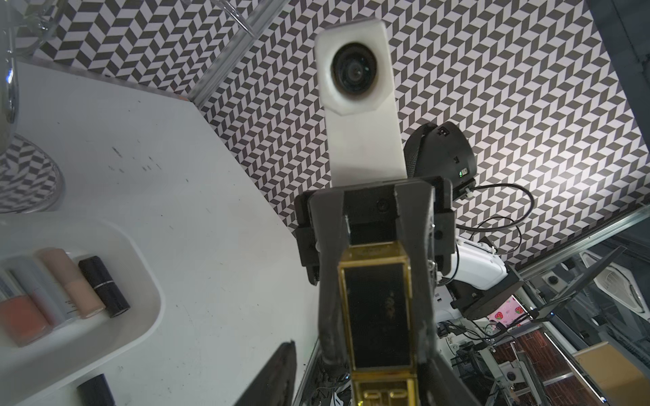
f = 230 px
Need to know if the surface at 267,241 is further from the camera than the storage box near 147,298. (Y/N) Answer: Y.
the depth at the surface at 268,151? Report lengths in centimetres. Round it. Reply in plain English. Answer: The estimated depth of the surface at 268,151 from the camera is 73 cm.
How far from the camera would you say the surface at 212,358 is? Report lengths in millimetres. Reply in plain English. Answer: The surface at 212,358 is at a depth of 364 mm.
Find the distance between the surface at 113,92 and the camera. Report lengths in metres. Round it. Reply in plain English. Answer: Along the camera's viewing axis, the surface at 113,92 is 0.48 m out.
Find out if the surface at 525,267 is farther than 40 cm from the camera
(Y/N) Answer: Y.
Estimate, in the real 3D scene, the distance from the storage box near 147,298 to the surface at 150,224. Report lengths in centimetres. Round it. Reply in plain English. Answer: The surface at 150,224 lies at a distance from the storage box near 147,298 of about 16 cm.
